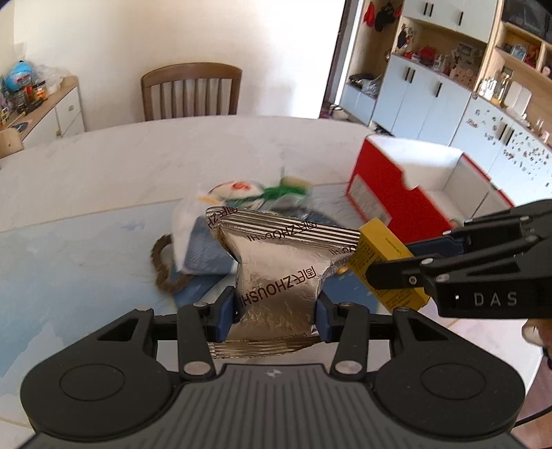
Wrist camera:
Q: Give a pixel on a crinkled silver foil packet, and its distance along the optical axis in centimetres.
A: (279, 269), 13.4 centimetres
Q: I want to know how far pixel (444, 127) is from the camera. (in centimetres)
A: 168.7 centimetres
